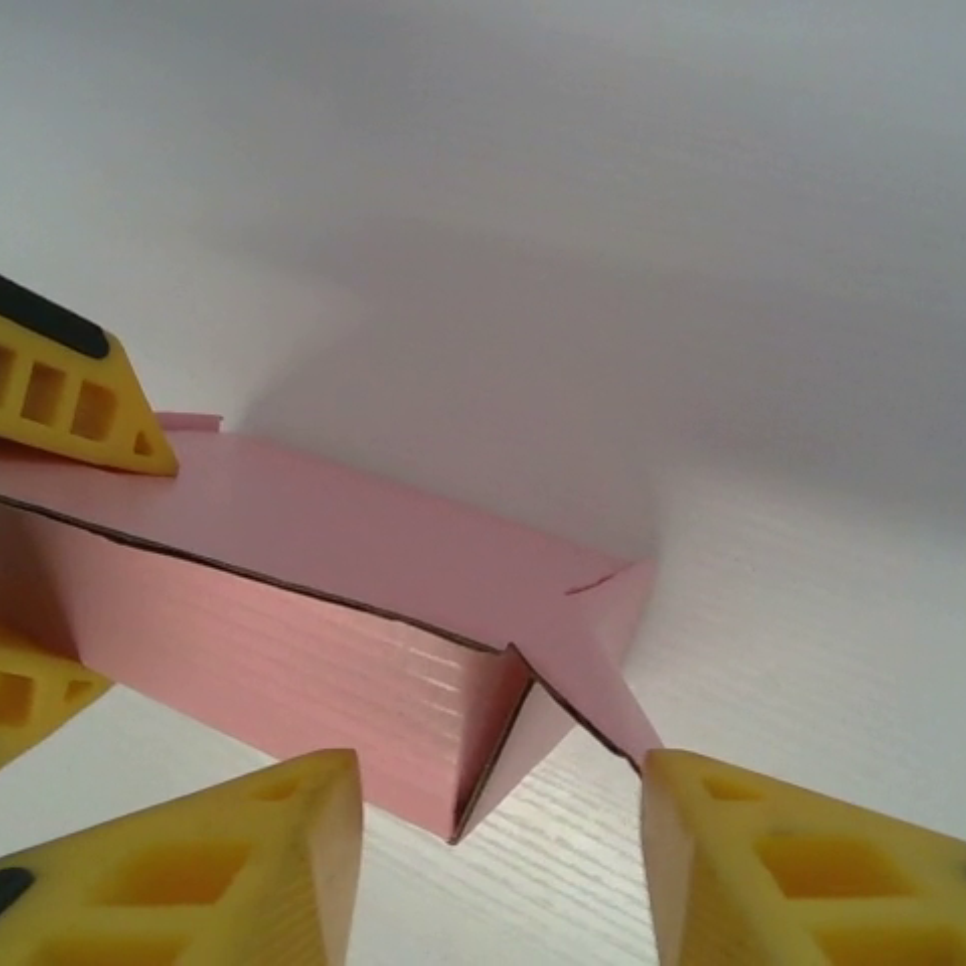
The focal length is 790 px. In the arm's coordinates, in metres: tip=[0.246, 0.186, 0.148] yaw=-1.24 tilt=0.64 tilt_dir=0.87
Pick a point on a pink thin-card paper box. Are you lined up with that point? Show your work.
Pink thin-card paper box: at (292, 598)
Where the gripper would land if it went straight down: (682, 646)
Gap right in the picture ≈ -0.040 m
Gap up in the picture ≈ 0.020 m
Picture right, in the arm's axes = (cos(yaw), sin(yaw)) = (cos(-1.24), sin(-1.24)) = (0.325, -0.946)
Picture up, in the arm's axes = (-sin(yaw), cos(yaw)) = (0.946, 0.325)
Move = gap right * picture right + gap up * picture up = -0.040 * (0.325, -0.946) + 0.020 * (0.946, 0.325) = (0.006, 0.044) m
Target = tip + move = (0.246, 0.186) + (0.006, 0.044) = (0.252, 0.230) m
Length of the move = sqrt(0.006^2 + 0.044^2) = 0.044 m
Lined up (within 0.02 m)? 0.044 >= 0.02, so no
